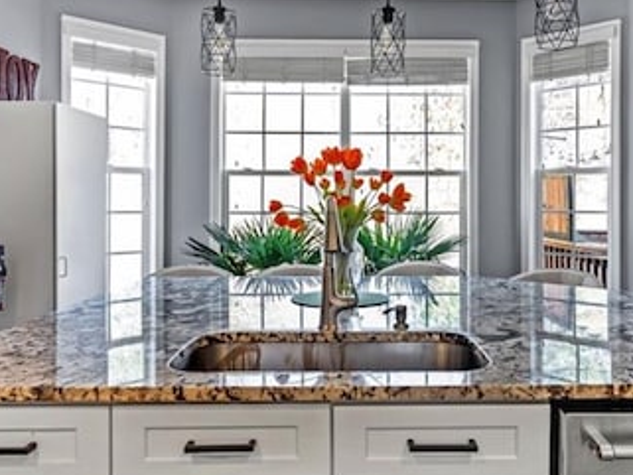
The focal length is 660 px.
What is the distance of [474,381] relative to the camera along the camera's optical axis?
1285mm

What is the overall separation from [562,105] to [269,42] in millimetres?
2067

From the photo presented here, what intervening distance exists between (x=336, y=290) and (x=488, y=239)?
2.89 metres

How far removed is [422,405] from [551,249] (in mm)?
3451

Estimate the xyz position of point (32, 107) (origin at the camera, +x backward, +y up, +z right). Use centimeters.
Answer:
(-333, 65, -140)

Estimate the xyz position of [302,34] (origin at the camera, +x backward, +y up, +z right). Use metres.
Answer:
(-4.56, 1.43, -0.09)

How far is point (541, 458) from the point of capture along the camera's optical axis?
4.20 feet

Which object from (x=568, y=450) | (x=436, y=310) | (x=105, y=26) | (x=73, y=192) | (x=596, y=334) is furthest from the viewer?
(x=105, y=26)

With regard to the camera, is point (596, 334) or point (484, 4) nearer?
point (596, 334)

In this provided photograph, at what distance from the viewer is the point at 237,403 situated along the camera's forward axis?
1.30 metres

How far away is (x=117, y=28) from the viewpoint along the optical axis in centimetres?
432

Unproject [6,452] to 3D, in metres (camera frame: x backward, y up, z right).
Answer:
(-1.30, -0.40, -0.58)

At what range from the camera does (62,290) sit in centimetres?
339

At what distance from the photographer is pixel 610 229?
4081 mm

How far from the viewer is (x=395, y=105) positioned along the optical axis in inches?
183

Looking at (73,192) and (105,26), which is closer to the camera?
(73,192)

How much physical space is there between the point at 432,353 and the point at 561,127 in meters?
3.10

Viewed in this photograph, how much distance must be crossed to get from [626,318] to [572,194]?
2.59m

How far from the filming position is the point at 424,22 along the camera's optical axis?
4552 millimetres

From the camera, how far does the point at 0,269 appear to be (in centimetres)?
324

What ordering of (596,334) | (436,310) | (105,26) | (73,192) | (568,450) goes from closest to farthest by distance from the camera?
(568,450)
(596,334)
(436,310)
(73,192)
(105,26)

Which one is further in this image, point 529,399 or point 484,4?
point 484,4

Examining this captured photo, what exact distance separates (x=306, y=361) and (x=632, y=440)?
840 millimetres
